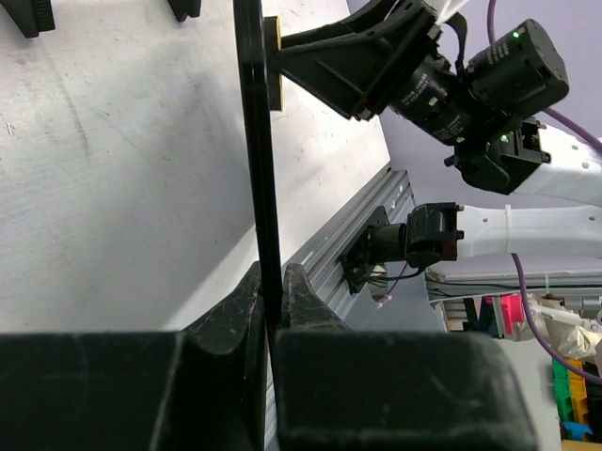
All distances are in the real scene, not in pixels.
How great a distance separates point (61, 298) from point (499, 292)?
0.847m

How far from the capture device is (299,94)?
0.508 metres

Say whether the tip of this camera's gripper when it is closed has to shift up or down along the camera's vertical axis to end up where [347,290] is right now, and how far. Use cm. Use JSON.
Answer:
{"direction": "down", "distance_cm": 7.6}

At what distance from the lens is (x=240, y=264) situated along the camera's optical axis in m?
0.373

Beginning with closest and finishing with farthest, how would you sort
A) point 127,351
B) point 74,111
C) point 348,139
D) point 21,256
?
1. point 127,351
2. point 21,256
3. point 74,111
4. point 348,139

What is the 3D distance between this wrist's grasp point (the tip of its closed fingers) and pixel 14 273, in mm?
173

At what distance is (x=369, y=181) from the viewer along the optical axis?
0.673 m

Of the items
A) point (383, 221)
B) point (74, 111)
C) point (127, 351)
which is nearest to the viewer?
point (127, 351)

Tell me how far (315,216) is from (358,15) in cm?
25.2

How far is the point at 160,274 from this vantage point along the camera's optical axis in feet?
0.971

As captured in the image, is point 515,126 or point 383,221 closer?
point 515,126

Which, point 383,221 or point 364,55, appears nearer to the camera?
point 364,55

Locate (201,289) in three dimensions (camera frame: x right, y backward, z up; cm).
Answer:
(-8.2, -32.9, -5.4)

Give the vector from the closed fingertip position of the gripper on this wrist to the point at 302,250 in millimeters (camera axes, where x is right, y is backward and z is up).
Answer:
(16, -318, -10)

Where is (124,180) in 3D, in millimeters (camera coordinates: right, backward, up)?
(-129, -280, 37)

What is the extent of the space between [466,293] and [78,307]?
0.829 meters

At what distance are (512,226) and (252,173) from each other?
501 millimetres

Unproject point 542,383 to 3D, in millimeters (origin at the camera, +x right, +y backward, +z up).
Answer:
(1604, -2357, -1000)

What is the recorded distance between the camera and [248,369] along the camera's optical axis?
0.075 meters

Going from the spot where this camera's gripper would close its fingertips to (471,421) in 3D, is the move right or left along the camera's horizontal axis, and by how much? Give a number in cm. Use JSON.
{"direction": "right", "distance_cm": 2.0}

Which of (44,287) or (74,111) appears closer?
(44,287)

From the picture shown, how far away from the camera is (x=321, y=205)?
520 millimetres

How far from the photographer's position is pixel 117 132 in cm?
27.9

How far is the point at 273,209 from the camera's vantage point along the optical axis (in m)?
0.095

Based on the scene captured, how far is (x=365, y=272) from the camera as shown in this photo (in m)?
0.588

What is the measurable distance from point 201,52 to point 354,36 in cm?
16.1

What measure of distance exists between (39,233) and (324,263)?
34.7cm
